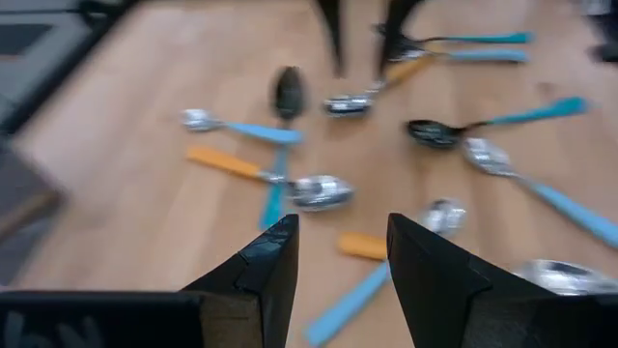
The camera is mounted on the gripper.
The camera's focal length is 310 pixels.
If you stood in front of the camera facing into its lens, which hand would be on the side of the orange handle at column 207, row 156: right or left?
right

Suppose the silver spoon at column 486, row 155 gets flicked horizontally so it crosses the whole picture before leaving. Does it go right or left?
left

From the camera's view, the blue-handled spoon at column 436, row 135 is on which side of the orange handle: left or right?
right

Which way, left or right, would I slide the gripper in a photo edit to move it toward the silver spoon at column 486, row 155?
right

